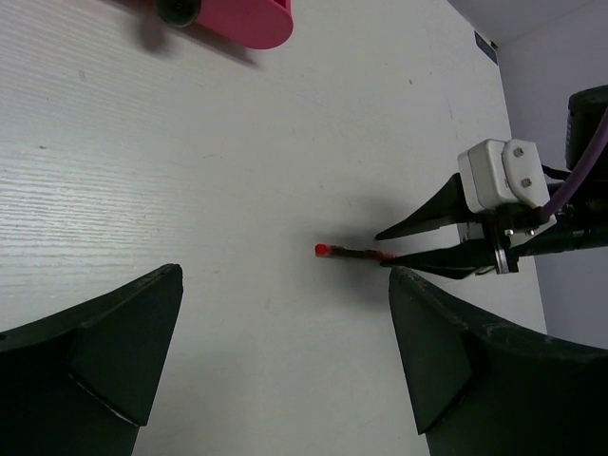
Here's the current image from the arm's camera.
Input: Depth check: is the spot at pixel <434, 354> in front of the spot at pixel <344, 64> from the camera's point of view?
Output: Yes.
Input: Could you estimate how far the spot at pixel <332, 280> is from the camera?
Output: 0.332 m.
Input: Can you tell me whether the spot at pixel <368, 146> or the spot at pixel <269, 179> is closer to the camera?
Output: The spot at pixel <269, 179>.
Input: How far away does the spot at pixel <324, 58> sit from the point where this was shot?
Output: 0.381 m.
